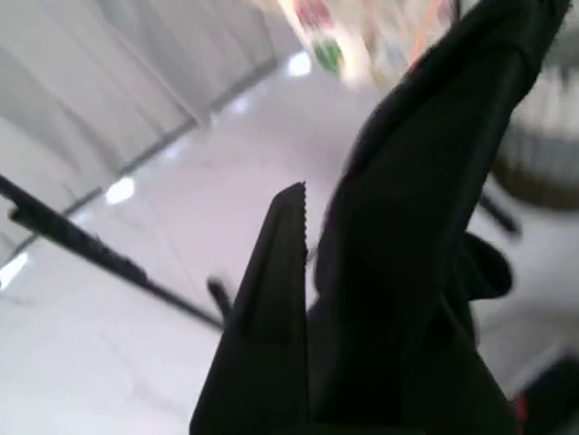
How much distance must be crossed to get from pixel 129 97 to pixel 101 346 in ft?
2.60

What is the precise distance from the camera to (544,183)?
1019mm

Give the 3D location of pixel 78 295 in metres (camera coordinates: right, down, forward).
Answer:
(-0.672, 0.249, 1.465)

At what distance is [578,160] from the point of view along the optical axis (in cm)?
91.3

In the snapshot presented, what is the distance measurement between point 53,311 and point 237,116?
88.5cm

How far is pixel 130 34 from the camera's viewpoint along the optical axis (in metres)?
1.34

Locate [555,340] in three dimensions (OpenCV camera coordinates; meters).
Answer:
(0.457, 0.211, 0.785)

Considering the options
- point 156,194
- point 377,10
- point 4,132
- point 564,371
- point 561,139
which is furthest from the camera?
point 156,194

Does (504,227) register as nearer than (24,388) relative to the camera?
Yes

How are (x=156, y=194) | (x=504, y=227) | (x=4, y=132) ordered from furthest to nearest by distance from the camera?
1. (x=156, y=194)
2. (x=4, y=132)
3. (x=504, y=227)

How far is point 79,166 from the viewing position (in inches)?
60.27

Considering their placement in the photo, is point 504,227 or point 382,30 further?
point 504,227

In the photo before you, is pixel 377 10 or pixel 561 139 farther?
pixel 561 139

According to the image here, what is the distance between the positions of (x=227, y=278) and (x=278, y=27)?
0.87 m

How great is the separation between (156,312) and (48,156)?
611 mm

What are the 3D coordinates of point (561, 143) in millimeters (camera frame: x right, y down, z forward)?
(529, -143, 890)

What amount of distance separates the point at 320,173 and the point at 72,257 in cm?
87.8

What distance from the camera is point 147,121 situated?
1.59 meters

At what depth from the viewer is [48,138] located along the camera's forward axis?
1421mm

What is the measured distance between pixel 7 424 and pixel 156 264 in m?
0.61

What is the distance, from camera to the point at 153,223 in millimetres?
1523

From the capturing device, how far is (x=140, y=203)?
5.178 ft

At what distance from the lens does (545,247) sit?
108.8 cm
